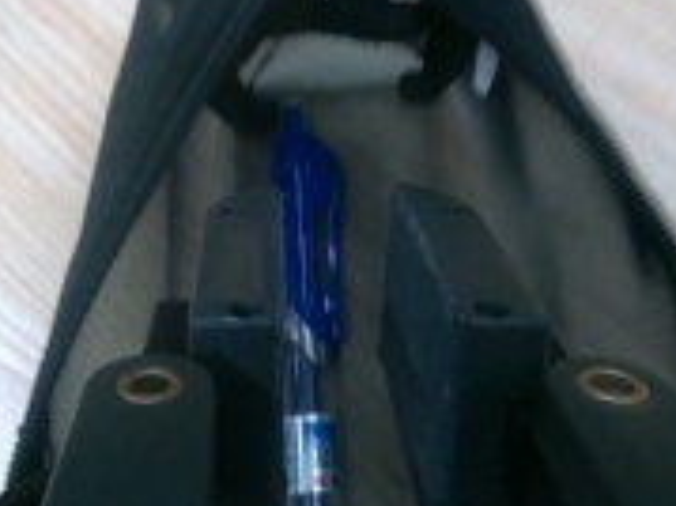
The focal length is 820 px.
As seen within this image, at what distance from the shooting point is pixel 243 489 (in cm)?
7.9

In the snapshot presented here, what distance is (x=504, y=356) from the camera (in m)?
0.076

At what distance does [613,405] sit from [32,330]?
0.499ft

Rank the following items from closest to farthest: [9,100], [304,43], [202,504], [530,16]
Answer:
[202,504] < [530,16] < [304,43] < [9,100]

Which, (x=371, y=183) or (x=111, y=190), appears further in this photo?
(x=371, y=183)

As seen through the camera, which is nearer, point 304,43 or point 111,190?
point 111,190

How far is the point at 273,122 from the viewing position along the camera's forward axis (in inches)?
7.88

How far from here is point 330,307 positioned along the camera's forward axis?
0.594 feet

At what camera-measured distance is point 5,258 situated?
196mm

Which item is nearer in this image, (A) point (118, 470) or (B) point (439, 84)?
(A) point (118, 470)

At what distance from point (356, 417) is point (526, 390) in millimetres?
106

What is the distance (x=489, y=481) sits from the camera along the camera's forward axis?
8.0 cm

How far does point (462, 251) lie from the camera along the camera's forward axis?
87 mm

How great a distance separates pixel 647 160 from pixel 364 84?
68 millimetres

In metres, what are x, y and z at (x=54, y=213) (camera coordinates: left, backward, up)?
(0.071, -0.199, 0.010)

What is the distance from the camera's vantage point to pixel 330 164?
0.193 metres

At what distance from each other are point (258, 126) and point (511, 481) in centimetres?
13.7

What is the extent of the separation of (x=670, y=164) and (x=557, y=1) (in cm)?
5.0

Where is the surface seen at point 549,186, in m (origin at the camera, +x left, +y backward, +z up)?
(-0.048, -0.196, 0.015)

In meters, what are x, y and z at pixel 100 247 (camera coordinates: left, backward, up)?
(0.035, -0.116, 0.001)

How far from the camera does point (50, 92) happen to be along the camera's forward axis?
8.30 inches

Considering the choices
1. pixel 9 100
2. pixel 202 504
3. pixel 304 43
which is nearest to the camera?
pixel 202 504
